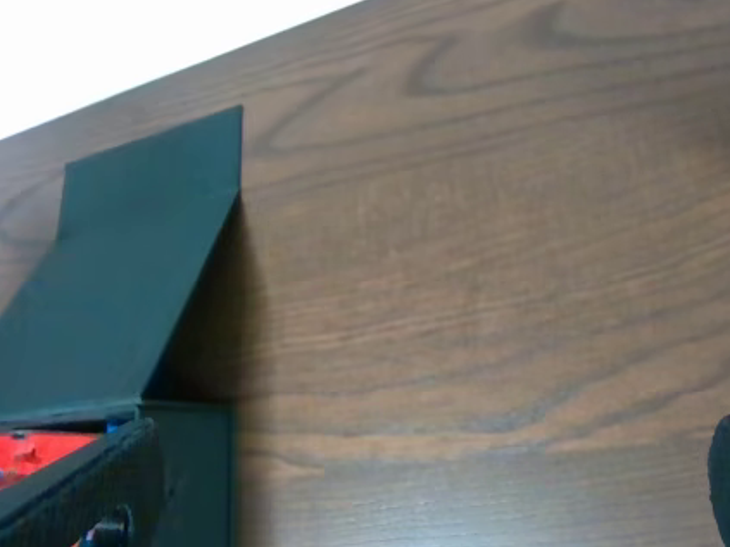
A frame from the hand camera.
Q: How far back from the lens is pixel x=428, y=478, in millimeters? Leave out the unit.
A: 327
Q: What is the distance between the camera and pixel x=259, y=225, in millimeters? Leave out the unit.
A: 432
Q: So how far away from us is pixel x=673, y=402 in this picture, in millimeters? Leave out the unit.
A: 276
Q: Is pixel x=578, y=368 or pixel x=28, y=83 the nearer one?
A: pixel x=578, y=368
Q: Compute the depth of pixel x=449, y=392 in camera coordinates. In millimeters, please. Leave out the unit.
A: 333
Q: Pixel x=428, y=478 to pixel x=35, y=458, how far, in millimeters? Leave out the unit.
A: 275
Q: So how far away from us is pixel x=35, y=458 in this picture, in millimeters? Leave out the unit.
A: 412
